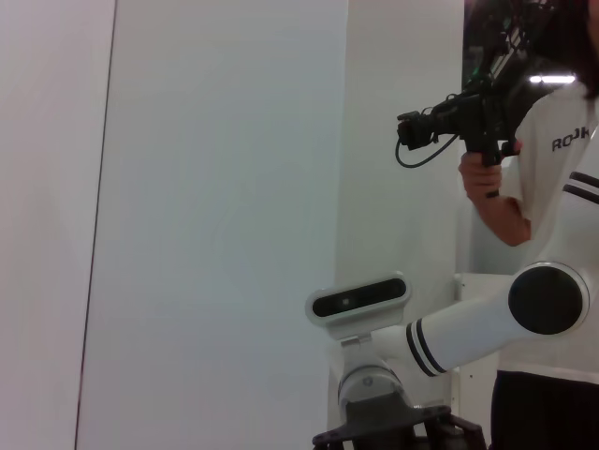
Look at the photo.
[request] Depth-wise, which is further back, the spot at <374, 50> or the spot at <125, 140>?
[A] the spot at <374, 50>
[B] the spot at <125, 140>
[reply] A
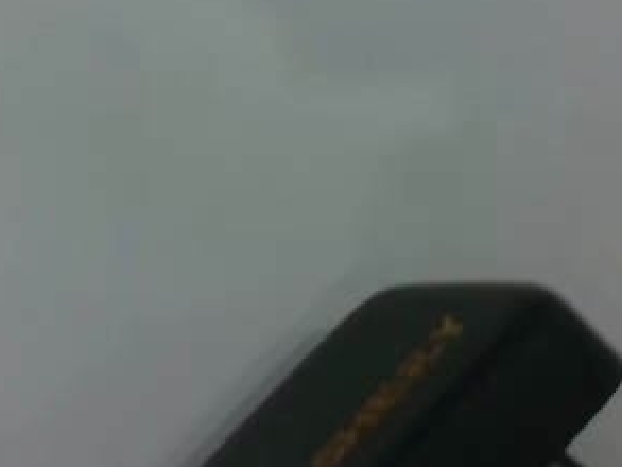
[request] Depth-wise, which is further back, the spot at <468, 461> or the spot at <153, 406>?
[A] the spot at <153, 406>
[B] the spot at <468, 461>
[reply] A
